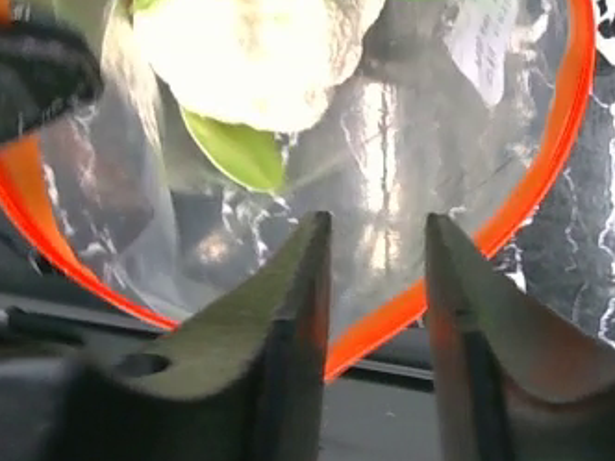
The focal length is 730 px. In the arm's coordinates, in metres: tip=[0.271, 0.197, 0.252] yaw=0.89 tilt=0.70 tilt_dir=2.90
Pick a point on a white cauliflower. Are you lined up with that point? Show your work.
White cauliflower: at (258, 26)
Spot straight below the gripper: (542, 62)
Offset right in the image ≈ -0.092 m
Offset up in the image ≈ 0.027 m
Image right, in the arm's axes = (cos(yaw), sin(yaw)) = (cos(0.89), sin(0.89)) = (0.629, 0.777)
Image up, in the arm's axes = (-sin(yaw), cos(yaw)) = (-0.777, 0.629)
Move = offset right · image right + offset up · image up = -0.092 · (0.629, 0.777) + 0.027 · (-0.777, 0.629) = (-0.079, -0.055) m
Goal = tip + move = (0.271, 0.197) + (-0.079, -0.055) = (0.192, 0.142) m
Length of the move = √((-0.079)² + (-0.055)²) = 0.096 m
Lined up (within 0.02 m)? 0.096 ≥ 0.02, so no
